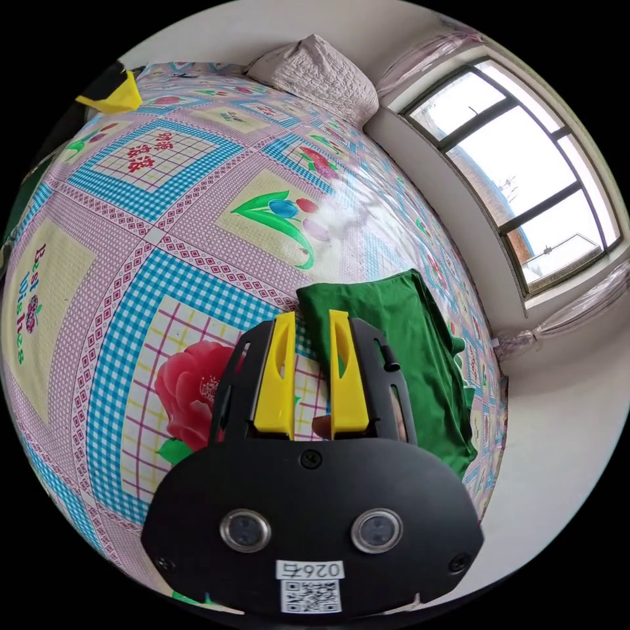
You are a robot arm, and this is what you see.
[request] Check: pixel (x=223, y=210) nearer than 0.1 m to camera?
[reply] No.
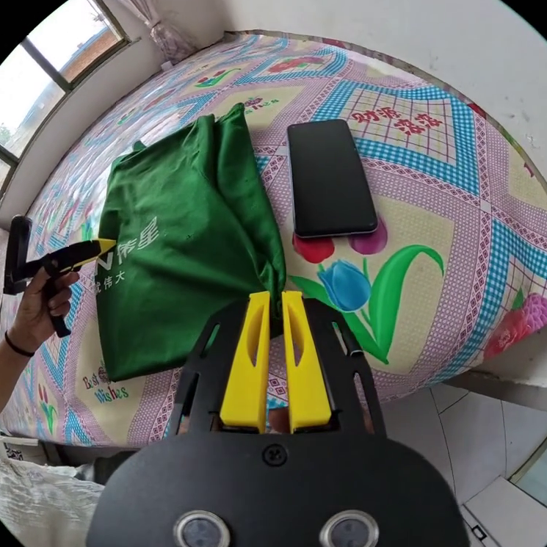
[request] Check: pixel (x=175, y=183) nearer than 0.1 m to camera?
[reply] No.
